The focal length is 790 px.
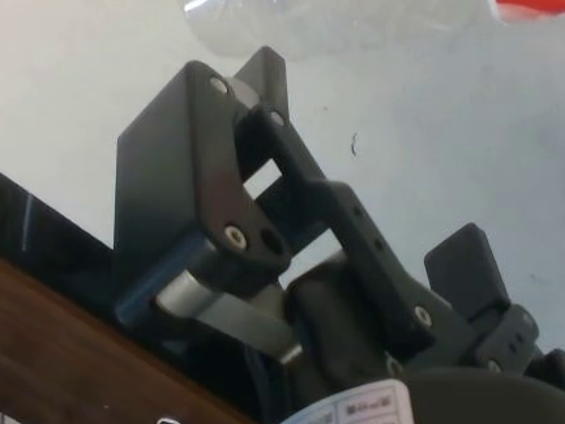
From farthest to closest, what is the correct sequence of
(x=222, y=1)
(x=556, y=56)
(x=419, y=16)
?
(x=556, y=56)
(x=222, y=1)
(x=419, y=16)

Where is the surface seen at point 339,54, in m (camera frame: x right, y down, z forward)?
(0.025, -0.070, 0.359)

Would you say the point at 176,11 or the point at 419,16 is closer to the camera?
the point at 419,16

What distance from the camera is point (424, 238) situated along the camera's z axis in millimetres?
436

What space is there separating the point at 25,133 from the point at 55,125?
0.03 meters

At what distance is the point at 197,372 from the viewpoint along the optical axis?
0.79 meters

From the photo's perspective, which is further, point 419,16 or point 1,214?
point 1,214

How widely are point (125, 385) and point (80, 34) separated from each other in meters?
0.52

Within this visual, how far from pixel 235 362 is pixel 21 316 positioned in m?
0.22

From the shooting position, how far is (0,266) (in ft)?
2.34

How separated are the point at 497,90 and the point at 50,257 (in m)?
0.49

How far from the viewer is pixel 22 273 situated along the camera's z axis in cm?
72.3

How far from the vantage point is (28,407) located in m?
0.99

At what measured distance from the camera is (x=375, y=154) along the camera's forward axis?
39.9 centimetres

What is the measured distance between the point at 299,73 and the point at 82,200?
202 millimetres

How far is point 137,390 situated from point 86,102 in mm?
473

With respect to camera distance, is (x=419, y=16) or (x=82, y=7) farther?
(x=82, y=7)

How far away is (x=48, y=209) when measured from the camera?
1.753 feet

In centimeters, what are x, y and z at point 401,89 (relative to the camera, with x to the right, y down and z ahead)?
(5.3, -5.5, 36.3)

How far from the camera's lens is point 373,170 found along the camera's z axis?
1.338 feet

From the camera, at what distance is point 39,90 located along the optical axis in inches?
17.44

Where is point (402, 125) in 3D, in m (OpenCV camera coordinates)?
(0.057, -0.040, 0.379)

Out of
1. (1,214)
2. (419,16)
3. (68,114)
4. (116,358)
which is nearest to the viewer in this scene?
(419,16)
